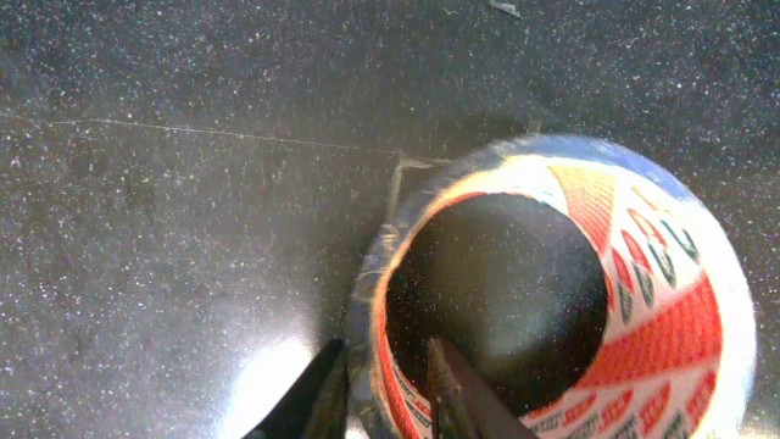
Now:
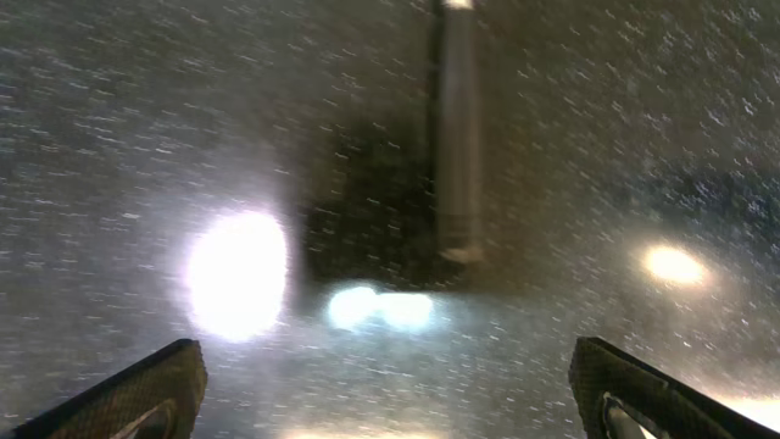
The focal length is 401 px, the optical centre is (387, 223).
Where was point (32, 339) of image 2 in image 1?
out of view
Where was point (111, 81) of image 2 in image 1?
out of view
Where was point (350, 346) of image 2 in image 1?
out of view
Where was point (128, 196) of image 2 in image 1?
out of view
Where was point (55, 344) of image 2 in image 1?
out of view
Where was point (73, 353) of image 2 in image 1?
out of view
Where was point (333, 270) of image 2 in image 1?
out of view
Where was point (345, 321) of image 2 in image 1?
out of view
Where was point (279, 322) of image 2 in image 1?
out of view
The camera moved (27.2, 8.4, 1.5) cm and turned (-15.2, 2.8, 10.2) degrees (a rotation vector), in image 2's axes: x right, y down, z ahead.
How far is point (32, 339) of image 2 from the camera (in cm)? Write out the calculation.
Match in image 1: out of view, so can't triangulate
Depth ≈ 16.3 cm
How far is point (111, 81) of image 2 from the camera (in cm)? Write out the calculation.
Match in image 1: out of view, so can't triangulate
Depth ≈ 15.0 cm
